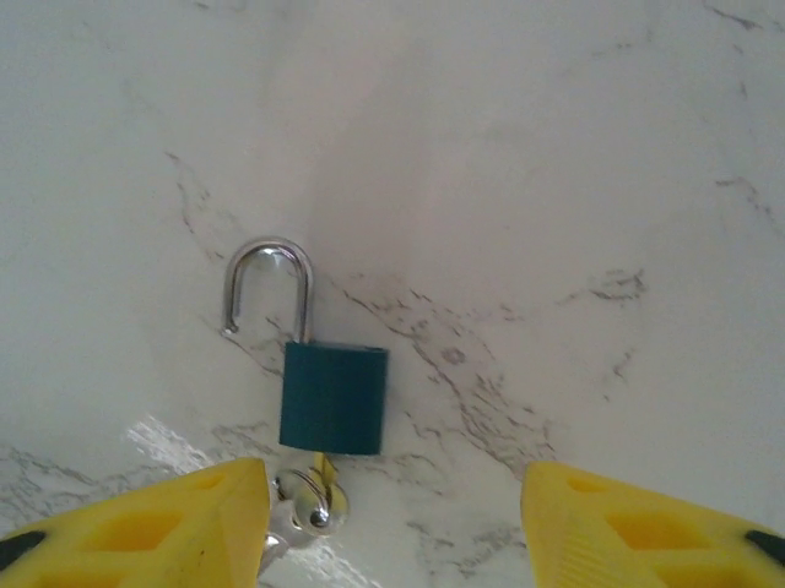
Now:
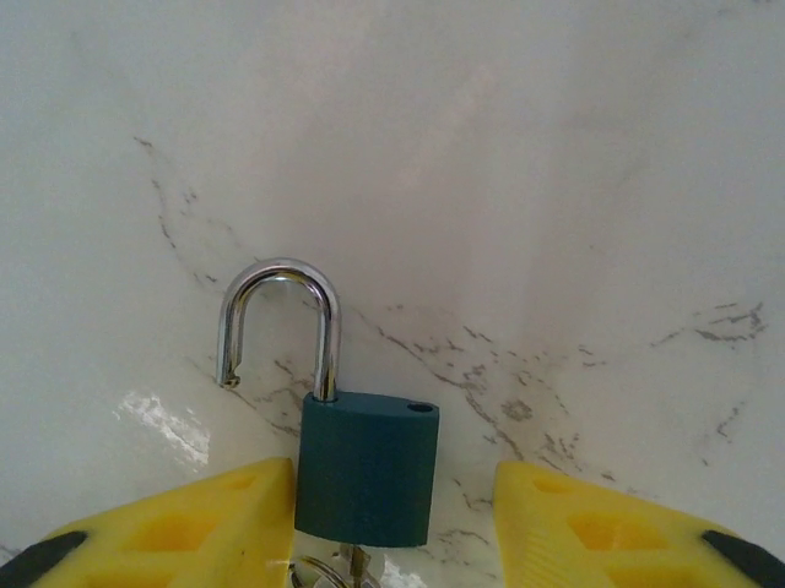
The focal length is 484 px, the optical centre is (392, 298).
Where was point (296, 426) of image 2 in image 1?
[281, 369]
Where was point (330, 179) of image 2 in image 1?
[308, 180]
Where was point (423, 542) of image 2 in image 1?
[377, 451]
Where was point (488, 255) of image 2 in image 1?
[427, 235]
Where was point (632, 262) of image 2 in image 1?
[538, 239]
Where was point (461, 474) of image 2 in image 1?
[411, 408]
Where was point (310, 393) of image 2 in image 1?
[292, 339]
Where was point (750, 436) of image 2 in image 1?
[641, 376]
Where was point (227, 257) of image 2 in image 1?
[231, 239]
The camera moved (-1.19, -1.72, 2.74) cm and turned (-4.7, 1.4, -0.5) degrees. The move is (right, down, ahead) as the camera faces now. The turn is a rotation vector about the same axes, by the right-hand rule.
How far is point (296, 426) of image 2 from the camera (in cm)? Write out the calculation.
Match in image 1: (281, 369)
Lens distortion: small
Corrected for the turn = (281, 369) rotated by (4.7, -1.4, 0.5) degrees = (269, 328)
Parallax in y = 328 - 426 = -98 px
Pixels from centre = 328 - 298 = 30 px
Depth = (focal length * move down - pixels from centre * move ahead) / parallax = (484 * (-1.72) - 30 * 2.74) / (-98) = (-832.48 - 82.2) / (-98) = -914.68 / (-98) = 9.3 cm
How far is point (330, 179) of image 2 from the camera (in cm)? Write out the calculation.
Match in image 1: (308, 180)
Lens distortion: small
Corrected for the turn = (308, 180) rotated by (4.7, -1.4, 0.5) degrees = (295, 136)
Parallax in y = 136 - 179 = -43 px
Pixels from centre = 136 - 298 = -162 px
Depth = (focal length * move down - pixels from centre * move ahead) / parallax = (484 * (-1.72) - (-162) * 2.74) / (-43) = (-832.48 - (-443.88)) / (-43) = -388.6 / (-43) = 9.0 cm
